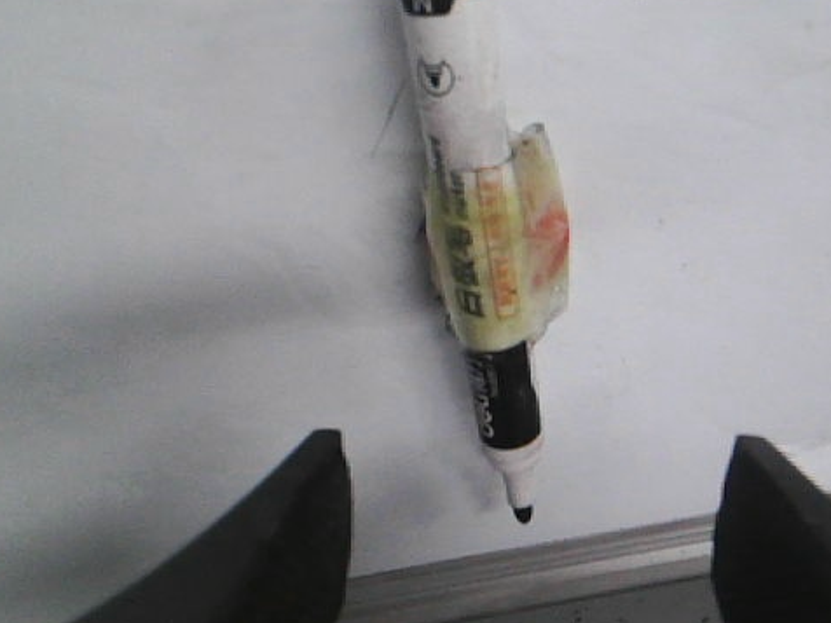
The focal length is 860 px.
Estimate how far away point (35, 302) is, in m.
0.187
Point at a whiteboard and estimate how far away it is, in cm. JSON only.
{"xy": [805, 82], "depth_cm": 18.8}
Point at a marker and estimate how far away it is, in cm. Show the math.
Location: (475, 219)
Edge pixels: (429, 226), (522, 214)
Apparent size = sqrt((522 - 429)^2 + (226 - 214)^2) = 94 px
Real size: about 1.9 cm
Distance = focal length * real size / apparent size = 860 * 1.9 / 94 = 17.4 cm
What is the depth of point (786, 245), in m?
0.208
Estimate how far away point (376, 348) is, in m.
0.205
